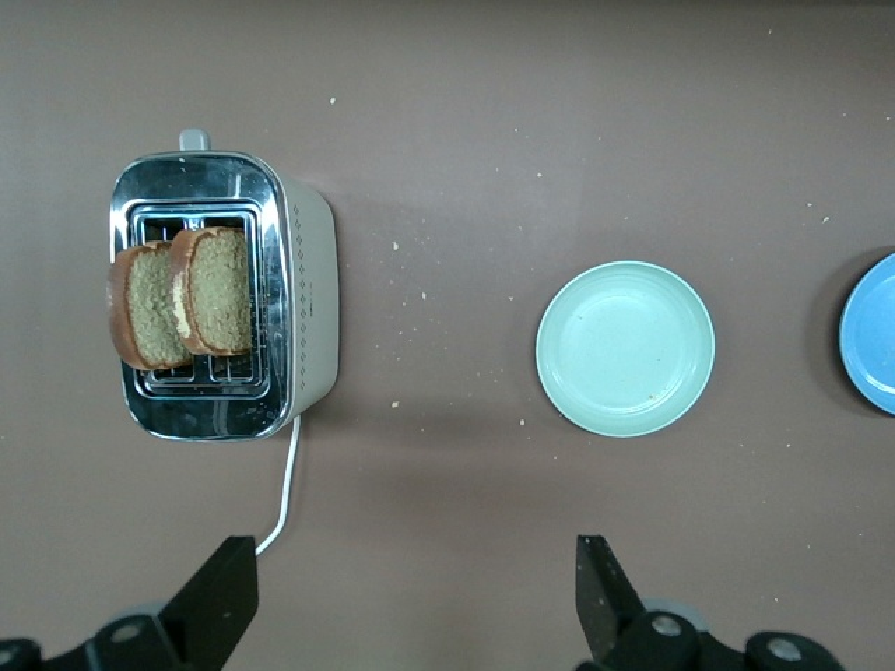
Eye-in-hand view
* **fingertips to the slice @ <210, 262> along approach axis (m):** 0.279
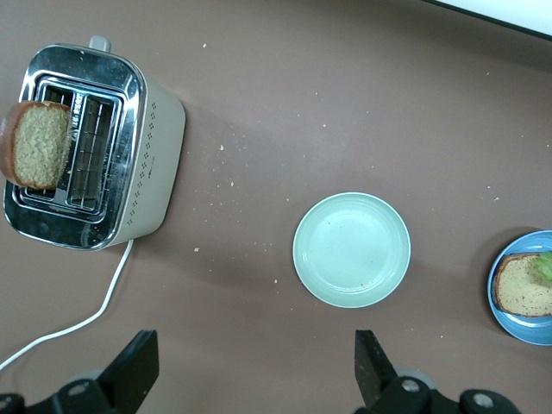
* **fingertips to the slice @ <35, 138> along approach axis (m):** 0.234
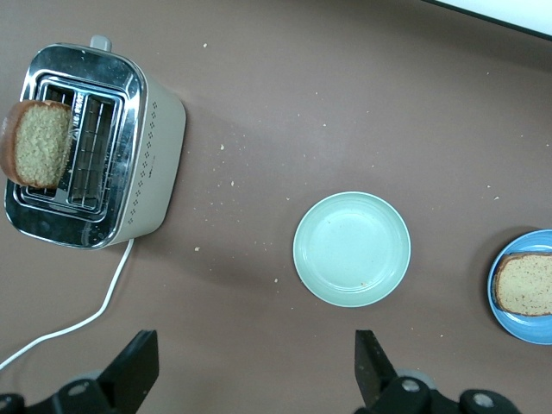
* **fingertips to the slice @ <35, 137> along approach axis (m):** 0.233
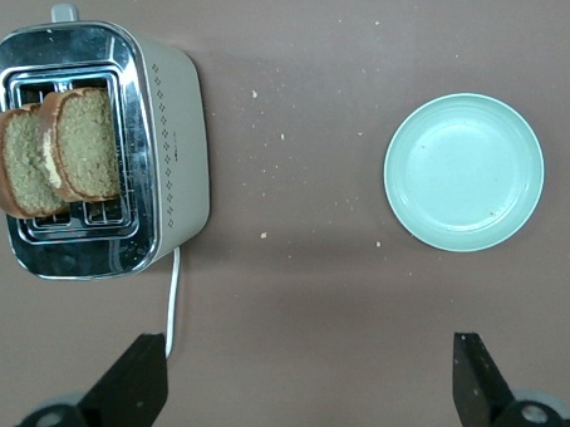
* **fingertips to the slice @ <24, 194> along approach axis (m):** 0.273
